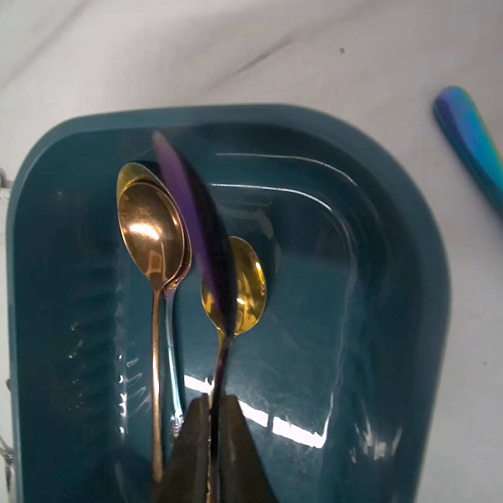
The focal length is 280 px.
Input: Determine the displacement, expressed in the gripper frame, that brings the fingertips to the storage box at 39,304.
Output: Left: 3.5 inches, up: 0.1 inches and forward: 2.1 inches.
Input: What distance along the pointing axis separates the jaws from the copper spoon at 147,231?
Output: 2.7 inches.
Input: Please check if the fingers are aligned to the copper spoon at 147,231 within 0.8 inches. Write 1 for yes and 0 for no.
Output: 0
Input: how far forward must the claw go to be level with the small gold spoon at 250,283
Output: 2.0 inches.
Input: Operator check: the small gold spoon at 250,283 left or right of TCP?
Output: Right.
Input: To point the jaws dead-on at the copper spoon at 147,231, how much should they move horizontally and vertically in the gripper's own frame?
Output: Left: 1.3 inches and up: 1.3 inches.
